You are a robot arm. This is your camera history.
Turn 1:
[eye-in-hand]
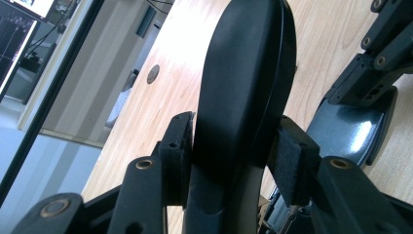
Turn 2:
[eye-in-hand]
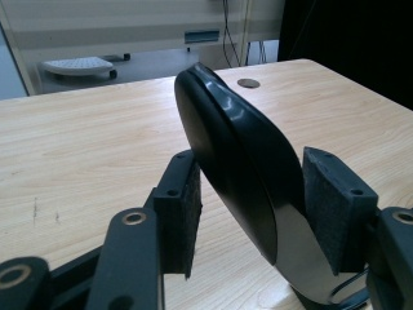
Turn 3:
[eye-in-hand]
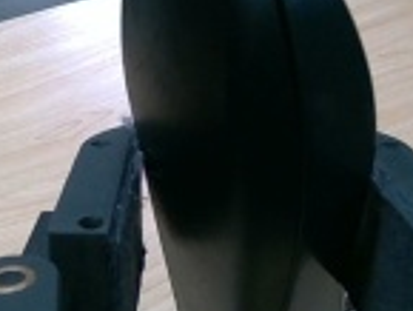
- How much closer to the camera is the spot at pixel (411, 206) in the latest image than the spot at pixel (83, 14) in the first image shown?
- 96.9cm
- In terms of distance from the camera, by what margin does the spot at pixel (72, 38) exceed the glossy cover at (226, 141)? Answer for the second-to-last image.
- 126.4cm
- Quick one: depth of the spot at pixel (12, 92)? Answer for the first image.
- 162.7cm
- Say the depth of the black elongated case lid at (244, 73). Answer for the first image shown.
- 6.7cm
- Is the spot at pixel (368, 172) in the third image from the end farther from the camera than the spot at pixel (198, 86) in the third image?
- yes
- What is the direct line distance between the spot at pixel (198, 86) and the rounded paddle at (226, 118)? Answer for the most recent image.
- 0.9cm
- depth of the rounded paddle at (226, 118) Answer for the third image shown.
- 8.1cm
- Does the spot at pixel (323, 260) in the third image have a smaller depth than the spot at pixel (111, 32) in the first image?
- yes
